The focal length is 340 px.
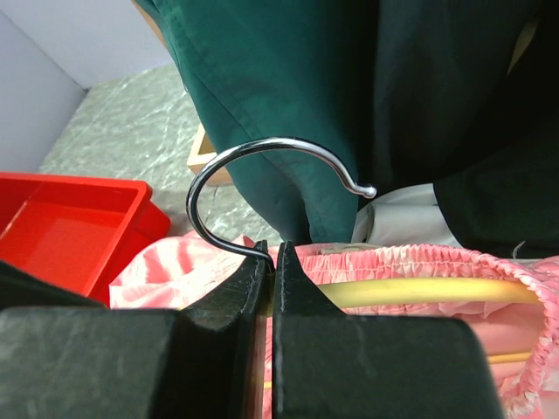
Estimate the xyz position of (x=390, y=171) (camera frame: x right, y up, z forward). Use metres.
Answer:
(0.083, 0.029, 0.274)

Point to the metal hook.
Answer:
[261, 147]

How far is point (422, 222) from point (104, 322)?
0.887 feet

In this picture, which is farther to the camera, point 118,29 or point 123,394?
point 118,29

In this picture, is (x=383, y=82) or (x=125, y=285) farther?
(x=125, y=285)

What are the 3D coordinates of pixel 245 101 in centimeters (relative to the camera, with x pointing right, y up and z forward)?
(-2.0, 5.3, 17.0)

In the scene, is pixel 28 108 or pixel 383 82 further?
pixel 28 108

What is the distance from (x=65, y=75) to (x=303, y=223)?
88.4 cm

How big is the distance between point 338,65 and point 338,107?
0.026 m

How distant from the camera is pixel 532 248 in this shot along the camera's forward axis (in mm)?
220

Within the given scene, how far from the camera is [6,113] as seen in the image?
0.733 metres

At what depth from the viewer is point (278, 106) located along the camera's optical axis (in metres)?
0.177

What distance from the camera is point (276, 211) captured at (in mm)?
254

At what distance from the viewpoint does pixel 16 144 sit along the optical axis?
0.746 m

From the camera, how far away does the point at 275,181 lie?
0.724 feet

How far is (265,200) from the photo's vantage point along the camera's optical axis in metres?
0.238

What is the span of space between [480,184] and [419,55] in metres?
0.130

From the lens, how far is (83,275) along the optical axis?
50.5 centimetres
